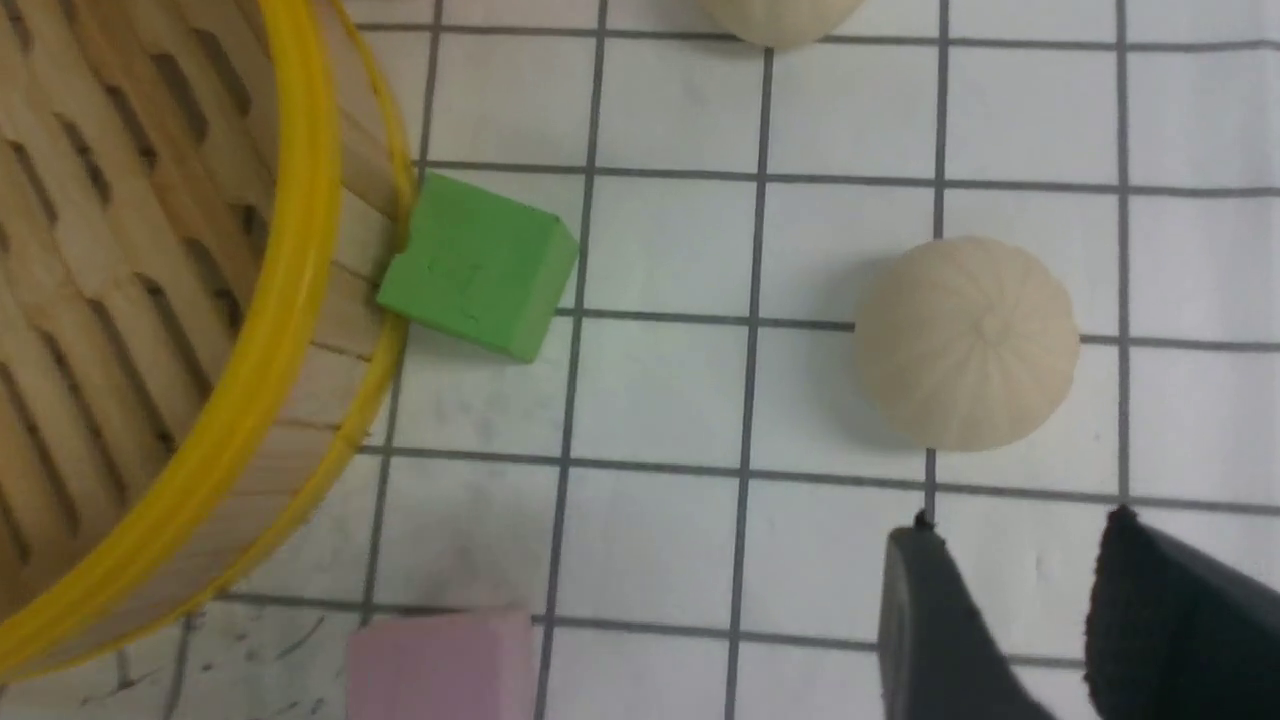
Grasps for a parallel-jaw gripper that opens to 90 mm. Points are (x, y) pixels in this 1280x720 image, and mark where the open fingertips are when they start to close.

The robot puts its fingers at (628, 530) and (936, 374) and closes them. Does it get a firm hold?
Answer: No

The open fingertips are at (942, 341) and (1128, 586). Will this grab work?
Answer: No

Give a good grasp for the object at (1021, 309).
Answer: [[859, 243], [1043, 470]]

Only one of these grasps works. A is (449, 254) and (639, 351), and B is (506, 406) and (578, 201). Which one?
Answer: B

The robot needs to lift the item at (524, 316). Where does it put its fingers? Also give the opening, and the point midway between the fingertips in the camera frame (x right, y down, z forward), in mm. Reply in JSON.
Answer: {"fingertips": [[480, 422], [595, 187]], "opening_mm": 71, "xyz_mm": [-32, -20, 243]}

